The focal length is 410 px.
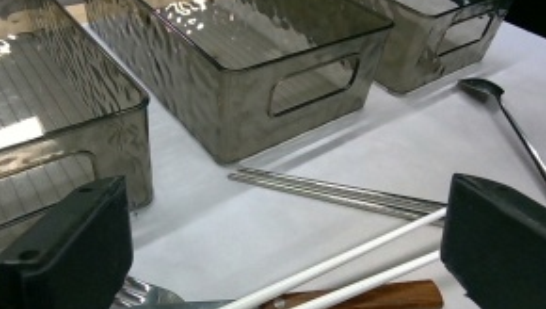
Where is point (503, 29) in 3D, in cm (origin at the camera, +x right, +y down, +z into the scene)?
(28.8, -15.6, 52.7)

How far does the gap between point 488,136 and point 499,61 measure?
15.6 cm

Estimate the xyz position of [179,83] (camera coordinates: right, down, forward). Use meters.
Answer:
(-0.066, -0.050, 0.286)

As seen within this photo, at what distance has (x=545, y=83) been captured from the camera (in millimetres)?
433

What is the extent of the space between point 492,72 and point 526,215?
415mm

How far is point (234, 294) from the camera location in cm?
21.2

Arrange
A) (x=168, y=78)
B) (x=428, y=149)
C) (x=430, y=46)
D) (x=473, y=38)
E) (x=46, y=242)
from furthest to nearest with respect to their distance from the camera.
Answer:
1. (x=473, y=38)
2. (x=430, y=46)
3. (x=428, y=149)
4. (x=168, y=78)
5. (x=46, y=242)

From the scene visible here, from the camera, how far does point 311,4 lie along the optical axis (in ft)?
1.205

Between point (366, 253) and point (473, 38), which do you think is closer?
point (366, 253)

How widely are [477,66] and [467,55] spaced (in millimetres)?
33

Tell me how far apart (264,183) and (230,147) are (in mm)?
33

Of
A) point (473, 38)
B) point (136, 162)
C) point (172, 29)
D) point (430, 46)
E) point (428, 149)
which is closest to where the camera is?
point (136, 162)

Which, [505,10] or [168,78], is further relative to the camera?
[505,10]

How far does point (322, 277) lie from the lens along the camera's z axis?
0.228 meters

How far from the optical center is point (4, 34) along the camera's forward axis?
0.371 meters

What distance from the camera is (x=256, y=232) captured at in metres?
0.244

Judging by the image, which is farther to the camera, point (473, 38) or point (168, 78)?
point (473, 38)

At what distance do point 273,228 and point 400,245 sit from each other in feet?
0.255

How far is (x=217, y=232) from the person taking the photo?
0.240 metres

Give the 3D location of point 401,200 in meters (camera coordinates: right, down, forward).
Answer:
(0.087, 0.031, 0.279)

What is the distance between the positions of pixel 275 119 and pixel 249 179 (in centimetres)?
4.6

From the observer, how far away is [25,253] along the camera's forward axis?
0.063 meters

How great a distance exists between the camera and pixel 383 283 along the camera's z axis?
218 millimetres
